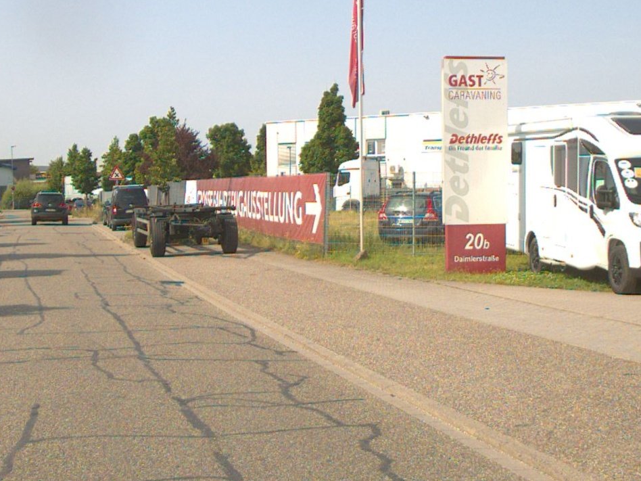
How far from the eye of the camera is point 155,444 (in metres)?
7.20

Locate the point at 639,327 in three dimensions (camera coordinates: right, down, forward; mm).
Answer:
(3672, 948, 12886)

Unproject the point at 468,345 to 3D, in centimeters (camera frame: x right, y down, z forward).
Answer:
(157, 106, 1172)

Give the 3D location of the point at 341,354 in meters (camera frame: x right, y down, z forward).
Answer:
(0.22, 1.14, 11.50)

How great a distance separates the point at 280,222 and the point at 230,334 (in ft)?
58.8

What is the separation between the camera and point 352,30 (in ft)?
86.0

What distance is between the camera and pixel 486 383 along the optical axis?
374 inches

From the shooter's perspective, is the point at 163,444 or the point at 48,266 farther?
the point at 48,266

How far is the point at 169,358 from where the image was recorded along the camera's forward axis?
11.3 meters

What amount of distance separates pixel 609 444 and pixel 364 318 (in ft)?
24.8

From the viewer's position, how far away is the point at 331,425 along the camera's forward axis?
7930mm

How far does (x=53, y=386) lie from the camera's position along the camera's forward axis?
9.60 meters

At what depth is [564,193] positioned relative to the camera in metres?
19.4

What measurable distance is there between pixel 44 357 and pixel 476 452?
5.67 metres

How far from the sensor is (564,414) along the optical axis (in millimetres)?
8023

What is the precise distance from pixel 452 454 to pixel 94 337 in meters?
7.06

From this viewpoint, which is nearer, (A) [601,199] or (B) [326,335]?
(B) [326,335]

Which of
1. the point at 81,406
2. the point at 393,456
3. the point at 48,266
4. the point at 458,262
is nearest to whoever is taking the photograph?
the point at 393,456

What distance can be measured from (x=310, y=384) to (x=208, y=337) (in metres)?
3.61

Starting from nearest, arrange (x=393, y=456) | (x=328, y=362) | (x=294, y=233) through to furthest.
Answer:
1. (x=393, y=456)
2. (x=328, y=362)
3. (x=294, y=233)

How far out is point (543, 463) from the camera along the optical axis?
6767 millimetres

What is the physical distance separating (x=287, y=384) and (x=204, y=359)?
182 centimetres

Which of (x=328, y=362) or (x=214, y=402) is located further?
(x=328, y=362)
